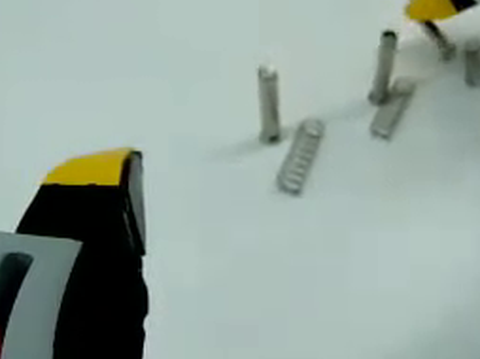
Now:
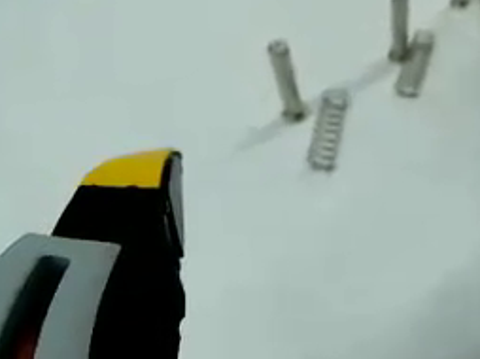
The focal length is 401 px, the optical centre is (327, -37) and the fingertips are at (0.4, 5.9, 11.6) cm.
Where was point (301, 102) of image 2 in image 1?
[279, 127]
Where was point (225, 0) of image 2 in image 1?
[221, 17]
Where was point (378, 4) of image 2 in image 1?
[368, 46]
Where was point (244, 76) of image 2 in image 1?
[228, 93]
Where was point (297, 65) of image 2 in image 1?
[281, 91]
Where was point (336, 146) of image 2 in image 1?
[306, 173]
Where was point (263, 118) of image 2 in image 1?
[240, 135]
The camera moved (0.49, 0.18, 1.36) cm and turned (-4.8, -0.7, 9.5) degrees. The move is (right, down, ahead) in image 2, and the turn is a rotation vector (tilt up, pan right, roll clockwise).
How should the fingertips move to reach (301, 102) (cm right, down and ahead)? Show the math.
In image 1: (279, 127)
Lens distortion: too large to triangulate
Estimated depth ≈ 23.2 cm
Right of the camera ≈ -1.6 cm
Down from the camera ≈ 8.4 cm
From the fingertips = (right, down, depth) - fingertips = (-1.6, 8.4, 23.2) - (0.4, 5.9, 11.6) = (-2.0, 2.5, 11.6) cm
Between the fingers? no
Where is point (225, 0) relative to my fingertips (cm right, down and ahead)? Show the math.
In image 1: (221, 17)
Lens distortion: too large to triangulate
Estimated depth ≈ 36.0 cm
Right of the camera ≈ -9.4 cm
Down from the camera ≈ 3.4 cm
From the fingertips = (right, down, depth) - fingertips = (-9.4, 3.4, 36.0) - (0.4, 5.9, 11.6) = (-9.8, -2.5, 24.4) cm
Between the fingers? no
